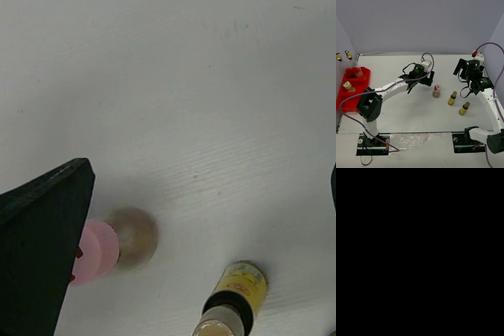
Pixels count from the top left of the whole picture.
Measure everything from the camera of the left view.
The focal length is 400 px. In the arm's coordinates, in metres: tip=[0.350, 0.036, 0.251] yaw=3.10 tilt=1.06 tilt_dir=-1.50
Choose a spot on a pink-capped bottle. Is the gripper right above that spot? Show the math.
Pink-capped bottle: at (106, 244)
Going straight down, the gripper lands at: (264, 180)
Offset right in the picture: about -0.117 m
Offset up in the picture: about -0.052 m
Picture right, in the arm's axes = (cos(yaw), sin(yaw)) = (cos(3.10), sin(3.10)) = (-0.999, 0.042)
Picture up, in the arm's axes = (-sin(yaw), cos(yaw)) = (-0.042, -0.999)
Move = offset right * picture right + offset up * picture up = -0.117 * (-0.999, 0.042) + (-0.052) * (-0.042, -0.999) = (0.119, 0.047) m
Goal = tip + move = (0.350, 0.036) + (0.119, 0.047) = (0.469, 0.083) m
Length of the move = sqrt(0.119^2 + 0.047^2) = 0.128 m
Lined up (within 0.02 m)? 0.128 >= 0.02, so no
